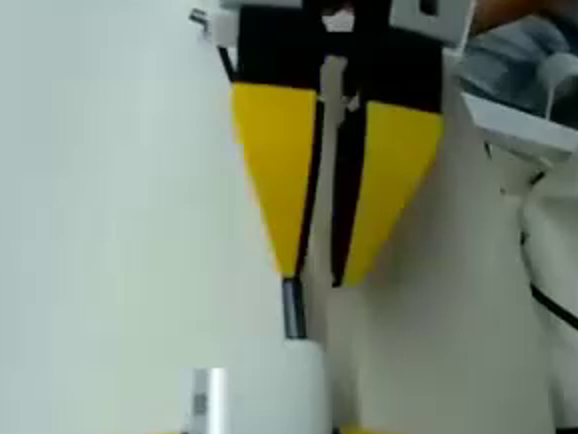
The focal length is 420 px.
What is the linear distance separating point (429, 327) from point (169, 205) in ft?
0.37

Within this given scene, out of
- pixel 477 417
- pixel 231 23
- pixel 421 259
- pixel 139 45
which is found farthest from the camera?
pixel 139 45

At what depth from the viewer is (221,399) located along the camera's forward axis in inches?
3.62

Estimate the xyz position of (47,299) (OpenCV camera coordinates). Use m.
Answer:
(-0.094, 0.032, 0.143)

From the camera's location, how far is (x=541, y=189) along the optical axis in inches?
15.40

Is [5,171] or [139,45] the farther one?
[139,45]

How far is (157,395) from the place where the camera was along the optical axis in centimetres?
12.8

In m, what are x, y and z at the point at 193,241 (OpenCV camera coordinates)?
(-0.037, 0.009, 0.159)

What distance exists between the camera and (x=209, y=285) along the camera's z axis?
15.0cm

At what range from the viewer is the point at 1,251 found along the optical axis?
154 mm

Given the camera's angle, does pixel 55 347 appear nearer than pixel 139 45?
Yes

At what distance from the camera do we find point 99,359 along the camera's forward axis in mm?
133

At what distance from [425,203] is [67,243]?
0.493 ft

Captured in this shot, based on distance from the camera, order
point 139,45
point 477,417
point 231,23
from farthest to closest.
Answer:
point 139,45 → point 477,417 → point 231,23

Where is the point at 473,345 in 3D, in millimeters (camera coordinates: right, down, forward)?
(68, 46, 139)

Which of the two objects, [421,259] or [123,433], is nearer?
[123,433]

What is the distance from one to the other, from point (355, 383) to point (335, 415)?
0.01 m

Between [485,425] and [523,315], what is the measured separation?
0.153 feet

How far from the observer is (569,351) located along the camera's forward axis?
0.916 feet

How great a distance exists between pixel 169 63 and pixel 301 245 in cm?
16.1

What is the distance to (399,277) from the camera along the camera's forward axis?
154mm

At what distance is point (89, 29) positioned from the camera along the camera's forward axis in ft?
0.80

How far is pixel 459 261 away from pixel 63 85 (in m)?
0.23
